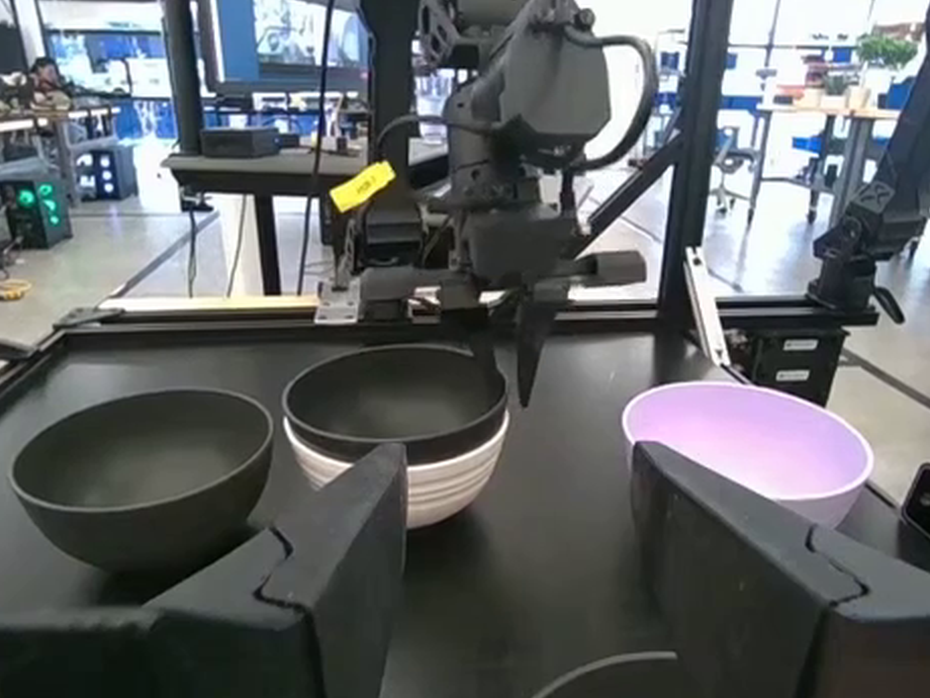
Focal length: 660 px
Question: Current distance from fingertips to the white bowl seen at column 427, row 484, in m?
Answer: approximately 0.289 metres

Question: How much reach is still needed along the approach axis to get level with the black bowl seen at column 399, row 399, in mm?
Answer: approximately 379 millimetres

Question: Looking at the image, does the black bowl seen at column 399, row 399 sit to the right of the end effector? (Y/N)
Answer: N

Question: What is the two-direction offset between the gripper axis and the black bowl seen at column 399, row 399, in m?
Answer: left by 0.061 metres / down by 0.148 metres

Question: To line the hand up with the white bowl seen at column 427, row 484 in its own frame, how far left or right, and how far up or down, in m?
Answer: left by 0.032 metres / down by 0.147 metres

